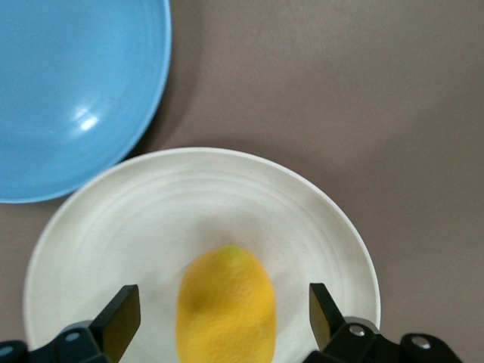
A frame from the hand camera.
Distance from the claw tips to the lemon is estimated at 15 mm.
